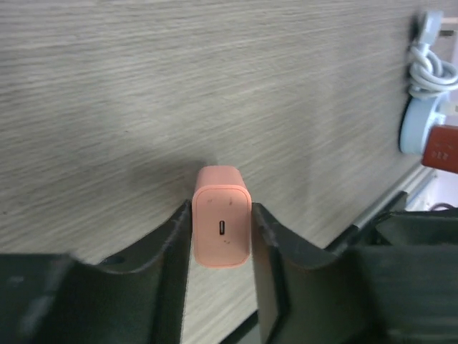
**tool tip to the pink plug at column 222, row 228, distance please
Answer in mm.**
About 17 mm.

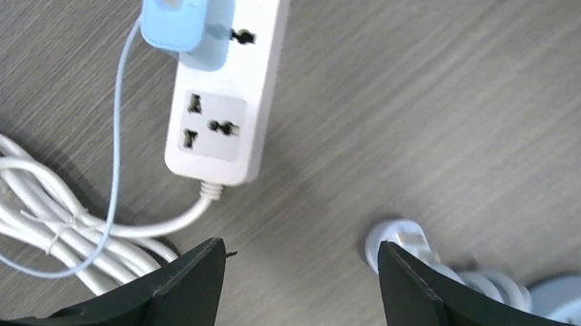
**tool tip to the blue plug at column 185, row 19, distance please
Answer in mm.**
About 109 mm.

